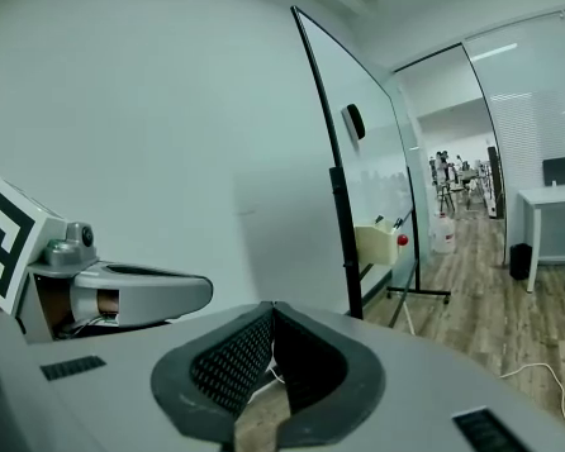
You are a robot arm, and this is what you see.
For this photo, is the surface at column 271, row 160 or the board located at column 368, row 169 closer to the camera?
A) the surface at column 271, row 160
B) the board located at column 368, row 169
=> B
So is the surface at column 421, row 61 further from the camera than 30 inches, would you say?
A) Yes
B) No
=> A
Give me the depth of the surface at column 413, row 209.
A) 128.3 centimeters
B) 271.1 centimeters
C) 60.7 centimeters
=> A
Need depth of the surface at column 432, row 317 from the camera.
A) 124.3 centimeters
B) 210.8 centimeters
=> A
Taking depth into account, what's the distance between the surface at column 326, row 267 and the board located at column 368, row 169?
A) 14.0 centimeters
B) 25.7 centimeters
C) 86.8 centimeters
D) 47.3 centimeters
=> C
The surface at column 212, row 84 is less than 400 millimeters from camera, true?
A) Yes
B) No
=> B
